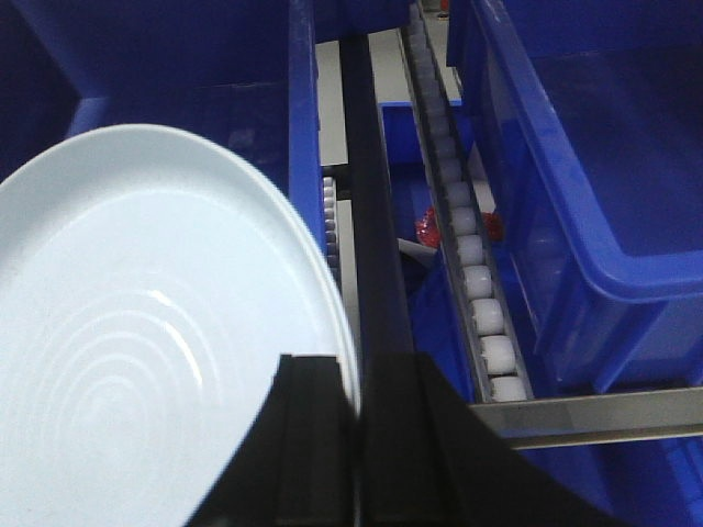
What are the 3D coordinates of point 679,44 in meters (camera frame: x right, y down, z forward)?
(0.401, -0.246, 0.670)

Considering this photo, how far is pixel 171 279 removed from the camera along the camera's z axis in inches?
6.87

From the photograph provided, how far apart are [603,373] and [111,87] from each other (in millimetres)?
622

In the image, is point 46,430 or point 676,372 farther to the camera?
point 676,372

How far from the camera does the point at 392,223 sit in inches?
19.77

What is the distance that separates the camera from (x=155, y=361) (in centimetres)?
17.2

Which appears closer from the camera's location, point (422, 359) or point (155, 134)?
point (422, 359)

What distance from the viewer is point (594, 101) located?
0.621 m

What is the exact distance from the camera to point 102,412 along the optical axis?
6.88 inches

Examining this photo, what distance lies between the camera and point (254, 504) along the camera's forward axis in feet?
0.245

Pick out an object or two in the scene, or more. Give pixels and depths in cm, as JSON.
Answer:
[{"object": "plates", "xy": [144, 342], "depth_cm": 17.4}]

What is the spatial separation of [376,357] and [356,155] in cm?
45.9

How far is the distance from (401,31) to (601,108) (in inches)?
10.72

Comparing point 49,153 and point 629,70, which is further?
point 629,70

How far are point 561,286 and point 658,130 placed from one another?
32.9cm

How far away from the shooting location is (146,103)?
2.216 ft

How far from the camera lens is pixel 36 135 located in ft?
2.006

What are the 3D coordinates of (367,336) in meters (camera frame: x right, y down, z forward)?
(0.013, 0.072, 0.427)
